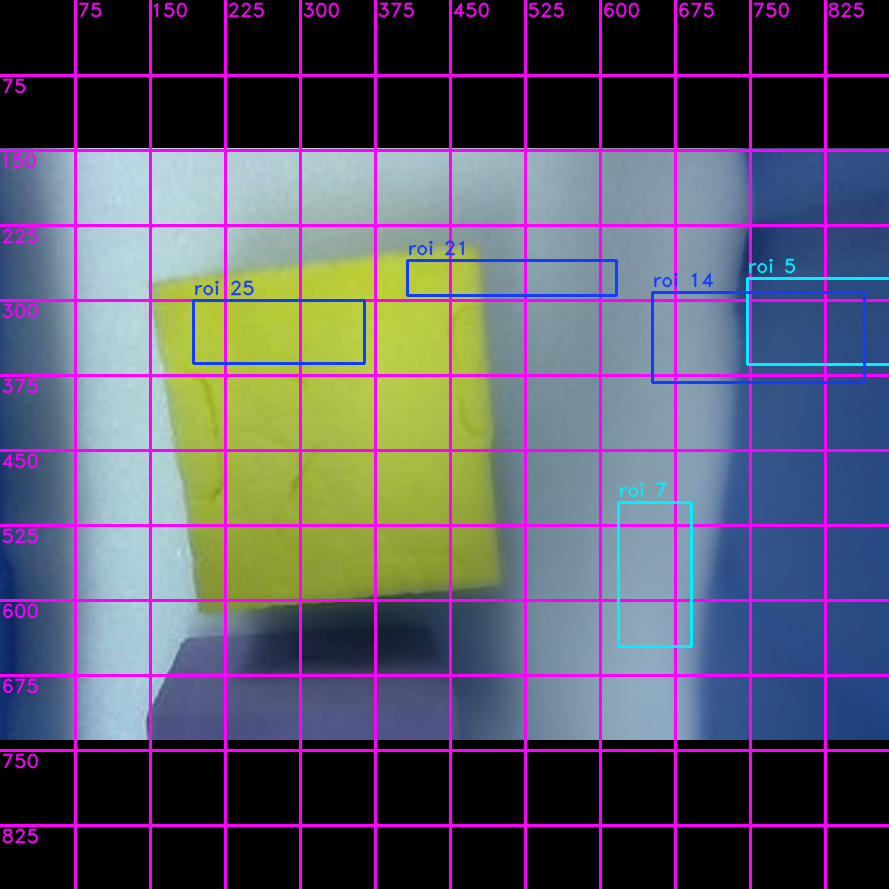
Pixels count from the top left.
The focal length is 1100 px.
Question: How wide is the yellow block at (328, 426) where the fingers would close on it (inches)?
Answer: 2.3 inches

